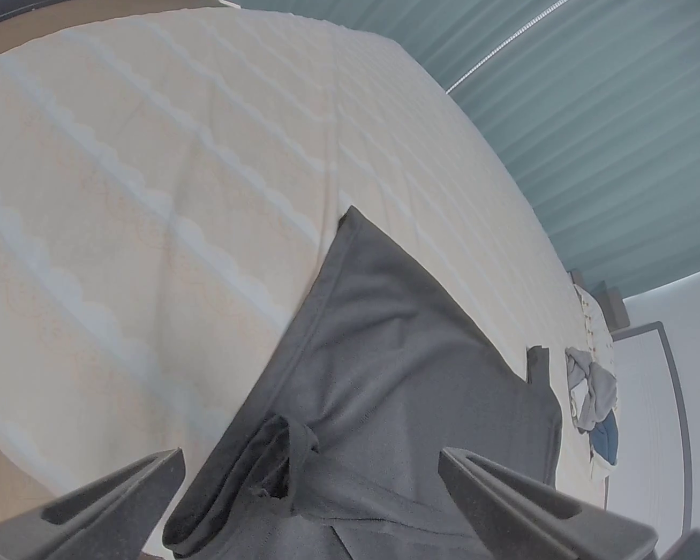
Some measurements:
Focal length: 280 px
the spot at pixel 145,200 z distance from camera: 5.7 inches
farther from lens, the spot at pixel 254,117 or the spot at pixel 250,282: the spot at pixel 254,117
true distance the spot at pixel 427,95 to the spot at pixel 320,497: 38.6 inches
